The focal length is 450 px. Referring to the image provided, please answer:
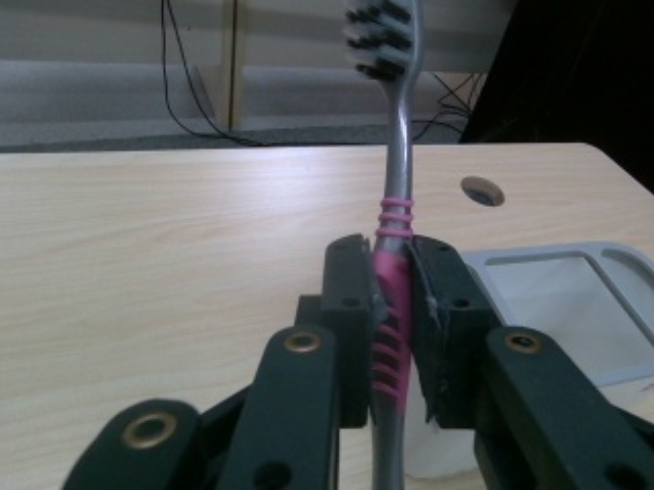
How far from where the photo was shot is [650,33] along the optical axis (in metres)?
0.97

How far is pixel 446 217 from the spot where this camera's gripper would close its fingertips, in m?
0.32

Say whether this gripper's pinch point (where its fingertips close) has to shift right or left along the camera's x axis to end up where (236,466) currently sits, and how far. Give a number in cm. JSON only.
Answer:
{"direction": "left", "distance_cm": 2.4}

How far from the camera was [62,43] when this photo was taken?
3.813 feet

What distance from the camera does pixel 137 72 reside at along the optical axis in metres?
1.50

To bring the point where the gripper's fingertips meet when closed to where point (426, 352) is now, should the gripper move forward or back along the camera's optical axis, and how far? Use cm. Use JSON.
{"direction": "back", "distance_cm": 2.8}

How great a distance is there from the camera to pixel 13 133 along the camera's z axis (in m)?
1.30

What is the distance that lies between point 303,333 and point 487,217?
397 mm

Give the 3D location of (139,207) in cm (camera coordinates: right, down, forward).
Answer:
(-14.6, -3.0, 35.4)

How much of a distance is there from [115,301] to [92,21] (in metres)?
1.14

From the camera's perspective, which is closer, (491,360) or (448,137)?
(491,360)

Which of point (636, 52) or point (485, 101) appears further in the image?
point (485, 101)

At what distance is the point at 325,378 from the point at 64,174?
14.70 inches

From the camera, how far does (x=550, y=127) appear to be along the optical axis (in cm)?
128.9

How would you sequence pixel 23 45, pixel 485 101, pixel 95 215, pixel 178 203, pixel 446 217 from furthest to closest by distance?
pixel 485 101 > pixel 23 45 > pixel 446 217 > pixel 178 203 > pixel 95 215

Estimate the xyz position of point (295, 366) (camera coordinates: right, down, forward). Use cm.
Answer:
(-0.5, 1.8, 6.6)

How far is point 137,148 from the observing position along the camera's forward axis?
1.39 m

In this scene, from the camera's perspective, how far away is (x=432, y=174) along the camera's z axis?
466 millimetres

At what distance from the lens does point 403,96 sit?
0.11 m

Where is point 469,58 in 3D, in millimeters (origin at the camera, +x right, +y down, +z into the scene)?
(550, -723, 1688)

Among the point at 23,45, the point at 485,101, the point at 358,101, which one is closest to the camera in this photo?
the point at 23,45

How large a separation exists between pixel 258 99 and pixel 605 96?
117.2 centimetres

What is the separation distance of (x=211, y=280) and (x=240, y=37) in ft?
4.05

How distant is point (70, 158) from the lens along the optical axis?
37.8cm

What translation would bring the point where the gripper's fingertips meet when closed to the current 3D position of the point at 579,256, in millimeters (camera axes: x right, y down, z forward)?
(126, -1, 127)

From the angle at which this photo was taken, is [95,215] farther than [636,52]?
No

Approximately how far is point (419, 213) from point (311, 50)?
3.982 feet
